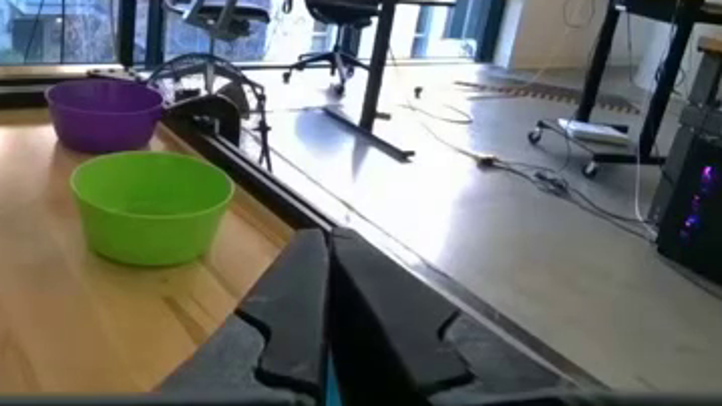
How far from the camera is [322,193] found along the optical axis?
2.802 metres

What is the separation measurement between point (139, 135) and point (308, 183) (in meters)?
2.240

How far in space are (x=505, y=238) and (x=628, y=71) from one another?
2906mm

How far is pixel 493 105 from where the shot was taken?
463.6 centimetres

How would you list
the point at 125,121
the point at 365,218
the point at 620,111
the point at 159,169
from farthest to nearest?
the point at 620,111, the point at 365,218, the point at 125,121, the point at 159,169

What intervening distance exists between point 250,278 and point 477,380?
1.334 feet

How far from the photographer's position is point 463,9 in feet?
17.267

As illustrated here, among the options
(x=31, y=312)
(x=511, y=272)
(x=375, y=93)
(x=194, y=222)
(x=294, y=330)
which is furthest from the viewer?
(x=375, y=93)

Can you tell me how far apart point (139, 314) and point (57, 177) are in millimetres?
217

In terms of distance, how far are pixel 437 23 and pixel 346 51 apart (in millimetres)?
1066

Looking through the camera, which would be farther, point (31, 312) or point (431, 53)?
point (431, 53)

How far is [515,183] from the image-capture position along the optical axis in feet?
10.895

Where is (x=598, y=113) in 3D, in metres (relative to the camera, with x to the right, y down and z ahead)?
(1.521, -0.594, 4.448)

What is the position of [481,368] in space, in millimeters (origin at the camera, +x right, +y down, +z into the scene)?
(11, 16, 66)

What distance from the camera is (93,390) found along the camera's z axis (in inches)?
12.98

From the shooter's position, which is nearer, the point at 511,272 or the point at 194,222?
the point at 194,222

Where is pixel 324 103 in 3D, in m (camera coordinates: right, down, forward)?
(-0.228, -0.607, 3.933)

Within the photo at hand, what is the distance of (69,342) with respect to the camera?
0.358 m

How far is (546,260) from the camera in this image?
261.7 cm

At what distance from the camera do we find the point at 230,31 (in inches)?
132.55

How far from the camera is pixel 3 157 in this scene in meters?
0.560

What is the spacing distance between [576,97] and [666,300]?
9.425 feet

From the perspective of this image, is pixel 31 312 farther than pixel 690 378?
No
